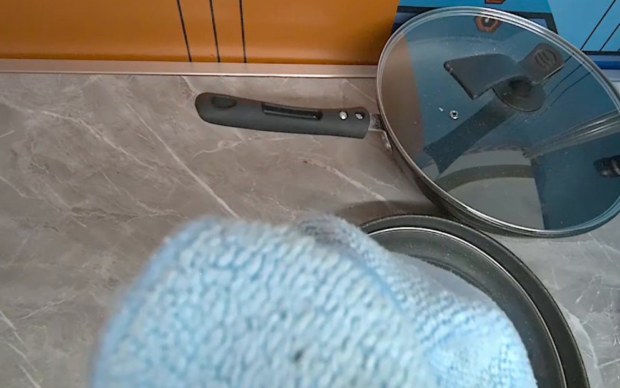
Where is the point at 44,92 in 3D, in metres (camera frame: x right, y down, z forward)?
(-0.304, -0.112, 0.527)

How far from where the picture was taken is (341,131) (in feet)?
1.384

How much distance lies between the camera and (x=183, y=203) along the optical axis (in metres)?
0.469

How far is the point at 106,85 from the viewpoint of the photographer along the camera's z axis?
539 mm

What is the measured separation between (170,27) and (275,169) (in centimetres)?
22.4

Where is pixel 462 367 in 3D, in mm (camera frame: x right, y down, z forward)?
(33, 35, 88)

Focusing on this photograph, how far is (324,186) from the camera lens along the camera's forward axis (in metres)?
0.488

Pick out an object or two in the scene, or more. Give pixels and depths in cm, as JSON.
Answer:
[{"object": "cloth", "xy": [268, 348], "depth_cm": 7.4}]

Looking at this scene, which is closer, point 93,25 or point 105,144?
point 105,144

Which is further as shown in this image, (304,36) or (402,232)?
(304,36)

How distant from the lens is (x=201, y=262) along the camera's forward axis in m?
0.078

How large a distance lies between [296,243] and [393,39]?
45.7 centimetres

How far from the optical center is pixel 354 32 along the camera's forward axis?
567 millimetres

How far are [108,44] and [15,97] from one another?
117 mm

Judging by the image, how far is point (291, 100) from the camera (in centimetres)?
54.6

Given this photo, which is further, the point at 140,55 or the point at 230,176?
the point at 140,55

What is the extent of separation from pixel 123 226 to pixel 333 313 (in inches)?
16.65

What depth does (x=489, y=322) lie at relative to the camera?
98 mm
